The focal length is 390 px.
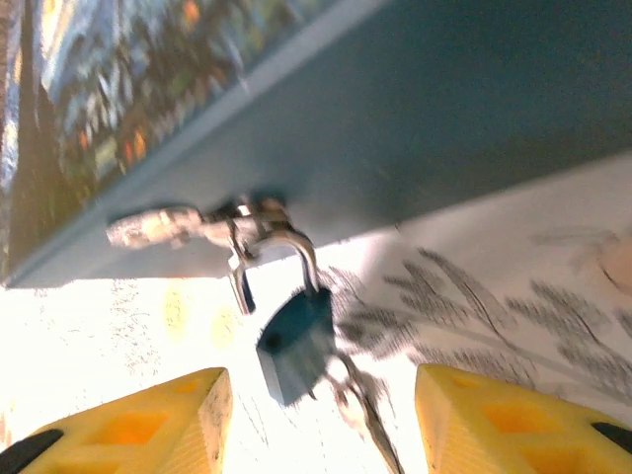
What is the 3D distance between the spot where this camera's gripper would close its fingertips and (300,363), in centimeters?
0.8

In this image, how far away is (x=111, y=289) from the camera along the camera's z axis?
25.1cm

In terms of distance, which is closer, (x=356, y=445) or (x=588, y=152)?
(x=588, y=152)

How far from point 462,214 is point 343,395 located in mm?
65

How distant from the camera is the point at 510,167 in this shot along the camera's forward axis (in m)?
0.075

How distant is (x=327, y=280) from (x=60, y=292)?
30.6 centimetres

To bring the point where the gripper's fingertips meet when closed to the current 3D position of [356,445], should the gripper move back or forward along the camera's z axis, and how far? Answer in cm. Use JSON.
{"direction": "forward", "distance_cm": 2.0}

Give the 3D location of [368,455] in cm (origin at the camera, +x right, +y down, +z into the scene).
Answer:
(1.4, 6.3, 11.0)

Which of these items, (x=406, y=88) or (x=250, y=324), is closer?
(x=406, y=88)

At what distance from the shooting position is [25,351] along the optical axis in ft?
1.325

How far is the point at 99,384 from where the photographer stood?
253mm

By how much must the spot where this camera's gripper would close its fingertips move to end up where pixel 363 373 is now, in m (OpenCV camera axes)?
(0.012, 0.005, 0.020)

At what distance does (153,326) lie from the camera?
20.6cm

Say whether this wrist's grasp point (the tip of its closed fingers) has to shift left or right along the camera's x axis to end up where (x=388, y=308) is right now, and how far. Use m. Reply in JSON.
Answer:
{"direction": "right", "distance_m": 0.019}

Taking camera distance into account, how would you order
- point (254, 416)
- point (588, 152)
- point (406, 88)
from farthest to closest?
point (254, 416) → point (588, 152) → point (406, 88)

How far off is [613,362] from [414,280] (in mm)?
46

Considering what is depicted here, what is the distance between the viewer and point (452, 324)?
0.096 m

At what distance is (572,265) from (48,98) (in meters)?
0.121

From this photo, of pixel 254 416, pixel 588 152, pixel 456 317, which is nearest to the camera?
pixel 588 152

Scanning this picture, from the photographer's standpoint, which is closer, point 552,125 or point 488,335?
point 552,125

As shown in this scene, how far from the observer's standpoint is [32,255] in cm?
8.8

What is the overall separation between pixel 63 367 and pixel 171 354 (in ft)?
0.606

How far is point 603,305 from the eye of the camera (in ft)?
0.249

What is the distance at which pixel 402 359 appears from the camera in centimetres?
10.5

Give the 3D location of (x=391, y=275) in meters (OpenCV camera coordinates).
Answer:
(0.021, 0.011, 0.109)

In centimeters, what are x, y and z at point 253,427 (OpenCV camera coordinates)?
(-2.5, 7.2, 14.5)

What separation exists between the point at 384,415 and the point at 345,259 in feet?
0.152
